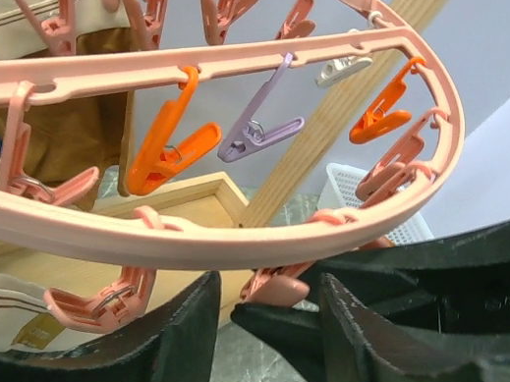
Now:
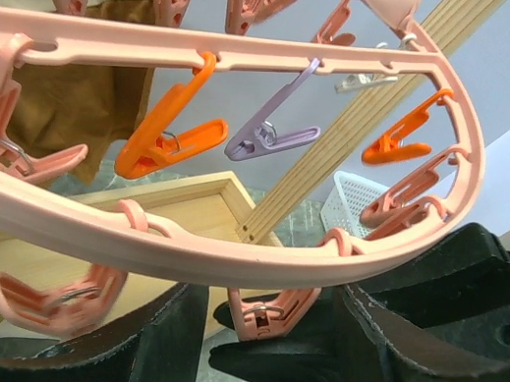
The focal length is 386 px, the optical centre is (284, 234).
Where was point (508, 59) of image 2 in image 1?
[487, 37]
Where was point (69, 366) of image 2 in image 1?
on the gripper
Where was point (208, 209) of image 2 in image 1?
[204, 210]
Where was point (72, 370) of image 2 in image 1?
on the gripper
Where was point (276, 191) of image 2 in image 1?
[267, 186]
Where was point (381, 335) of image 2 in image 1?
on the gripper
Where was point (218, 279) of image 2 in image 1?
moved
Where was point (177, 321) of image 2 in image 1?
on the gripper
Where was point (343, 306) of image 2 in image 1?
on the gripper
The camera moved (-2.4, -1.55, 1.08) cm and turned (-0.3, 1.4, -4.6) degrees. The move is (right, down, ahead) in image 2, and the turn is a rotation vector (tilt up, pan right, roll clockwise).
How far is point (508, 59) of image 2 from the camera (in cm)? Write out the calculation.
Same point in image 1: (487, 37)
Lens distortion: small
Corrected for the turn = (487, 37) rotated by (0.3, -1.4, 4.6) degrees = (491, 53)
Shift in x = 491 - 508 = -17 px
Pixels from centre = 491 - 284 = 207 px
Depth = (focal length * move right - pixels from centre * move ahead) / shift = (386 * (-2.4) - 207 * 1.08) / (-17) = (-926.4 - 223.56) / (-17) = -1149.96 / (-17) = 67.6 cm
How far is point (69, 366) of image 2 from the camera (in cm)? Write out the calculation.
Same point in image 1: it moves with the camera, so can't triangulate
Estimated depth ≈ 5.8 cm
